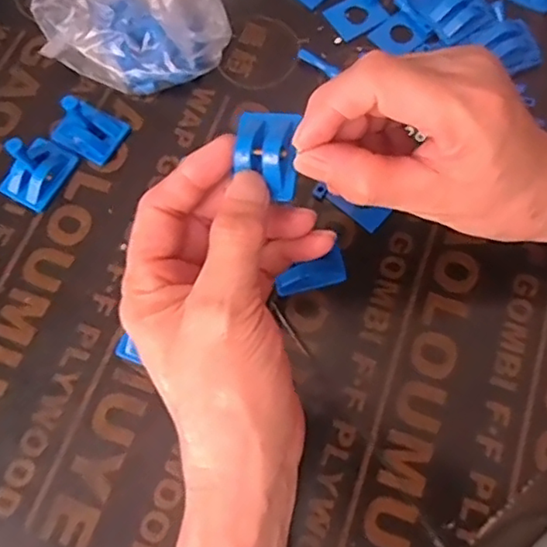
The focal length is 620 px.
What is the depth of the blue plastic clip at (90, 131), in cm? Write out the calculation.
Edge pixels: (60, 101), (127, 135)
True span ≈ 5.0 cm
Span in pixels = √((127 - 60)² + (135 - 101)²) = 75 px
Depth = focal length × true span / span in pixels = 620 × 5.0 / 75 = 41.3 cm
